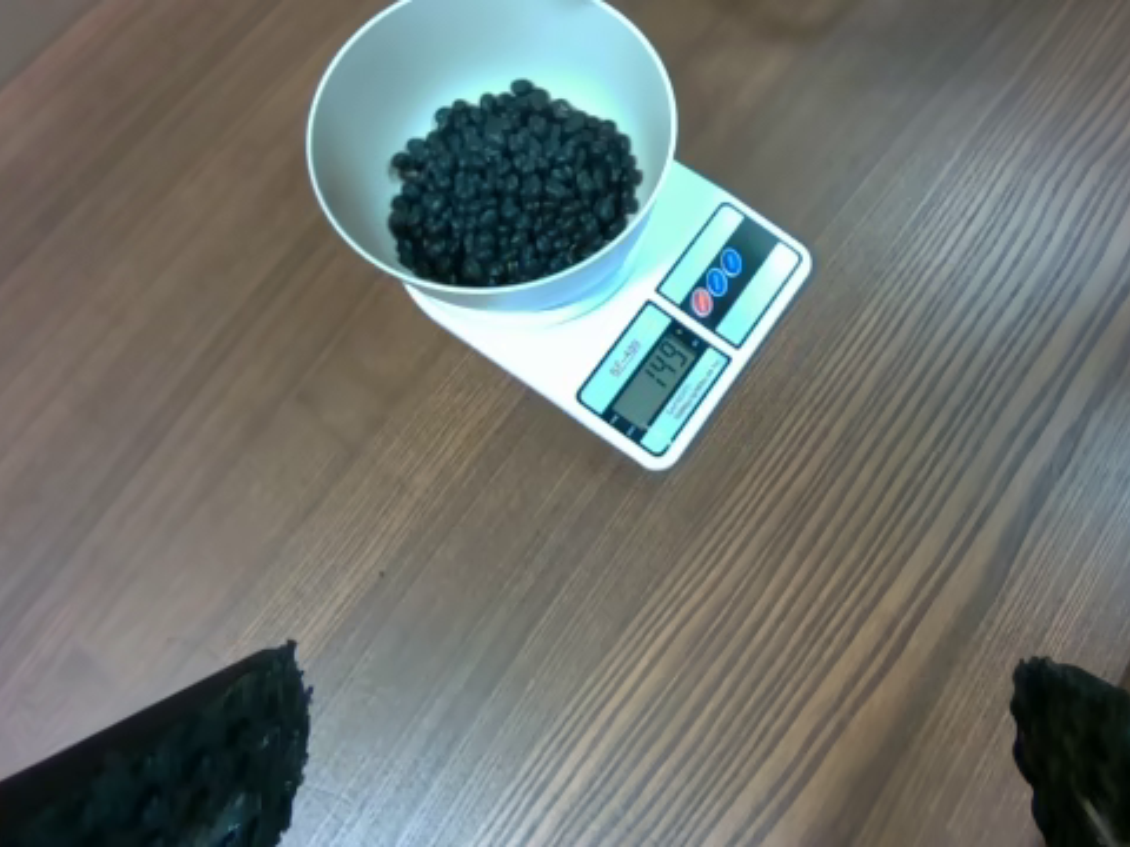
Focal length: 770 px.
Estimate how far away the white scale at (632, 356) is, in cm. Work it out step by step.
Real size ≈ 15.0 cm
Opposite edges: (536, 389), (688, 171)
Size in pixels = sqrt((688 - 536)^2 + (389 - 171)^2) = 266 px
Depth = focal length * real size / size in pixels = 770 * 15.0 / 266 = 43.4 cm
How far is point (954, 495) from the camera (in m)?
0.412
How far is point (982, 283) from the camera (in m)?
0.442
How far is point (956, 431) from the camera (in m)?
0.420
